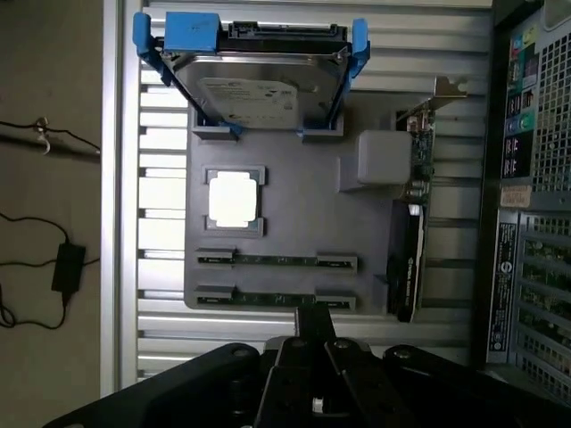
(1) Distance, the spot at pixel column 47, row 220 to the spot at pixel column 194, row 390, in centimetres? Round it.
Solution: approx. 138 centimetres
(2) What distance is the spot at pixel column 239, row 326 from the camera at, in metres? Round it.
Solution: approx. 0.34 metres
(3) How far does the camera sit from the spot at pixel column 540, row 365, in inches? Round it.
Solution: approx. 11 inches
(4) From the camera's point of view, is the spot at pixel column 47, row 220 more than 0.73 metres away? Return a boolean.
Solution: true
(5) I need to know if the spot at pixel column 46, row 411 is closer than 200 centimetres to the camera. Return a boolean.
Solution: true
